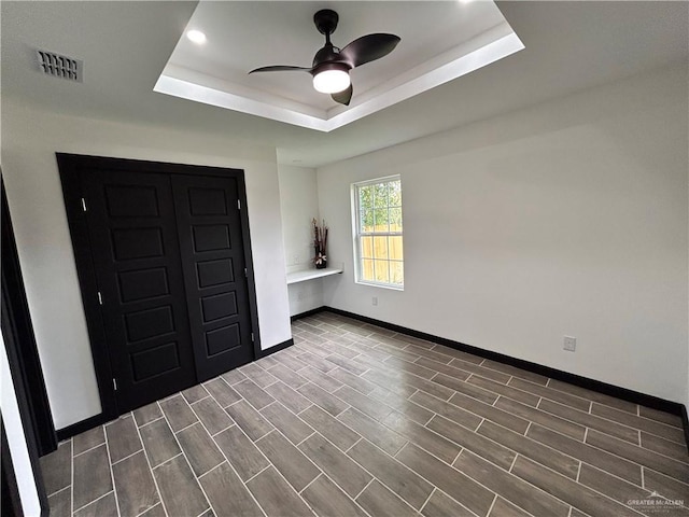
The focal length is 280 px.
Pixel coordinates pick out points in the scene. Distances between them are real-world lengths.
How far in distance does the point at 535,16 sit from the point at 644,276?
2014 millimetres

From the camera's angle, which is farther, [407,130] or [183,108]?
[407,130]

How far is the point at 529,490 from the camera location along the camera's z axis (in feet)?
5.12

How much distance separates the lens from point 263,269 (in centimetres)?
330

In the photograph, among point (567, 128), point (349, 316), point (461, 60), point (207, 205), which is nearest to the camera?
point (461, 60)

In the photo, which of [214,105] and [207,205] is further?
[207,205]

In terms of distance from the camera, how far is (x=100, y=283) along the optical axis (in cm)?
228

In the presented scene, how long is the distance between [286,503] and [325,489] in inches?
8.8

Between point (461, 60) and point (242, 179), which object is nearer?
point (461, 60)

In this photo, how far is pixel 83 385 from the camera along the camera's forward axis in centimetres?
224

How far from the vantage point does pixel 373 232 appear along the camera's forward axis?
13.6 ft

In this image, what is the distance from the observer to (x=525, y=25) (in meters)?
1.42

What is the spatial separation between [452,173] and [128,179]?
311 cm

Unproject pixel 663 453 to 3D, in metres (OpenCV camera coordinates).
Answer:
(2.00, 1.22, 1.75)

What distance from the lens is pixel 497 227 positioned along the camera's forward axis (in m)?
2.79

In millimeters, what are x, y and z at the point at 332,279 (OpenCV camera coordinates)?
(-212, 359, 4773)

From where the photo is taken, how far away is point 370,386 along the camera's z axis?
2.65 m

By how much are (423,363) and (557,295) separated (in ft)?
4.64

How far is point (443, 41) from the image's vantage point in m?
1.87

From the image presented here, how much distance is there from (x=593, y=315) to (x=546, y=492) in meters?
1.50

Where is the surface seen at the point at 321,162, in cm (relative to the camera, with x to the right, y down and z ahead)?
(-35, -147, 427)

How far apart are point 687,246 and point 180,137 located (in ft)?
13.6

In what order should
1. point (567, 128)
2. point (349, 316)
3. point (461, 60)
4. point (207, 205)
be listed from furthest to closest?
point (349, 316) → point (207, 205) → point (567, 128) → point (461, 60)
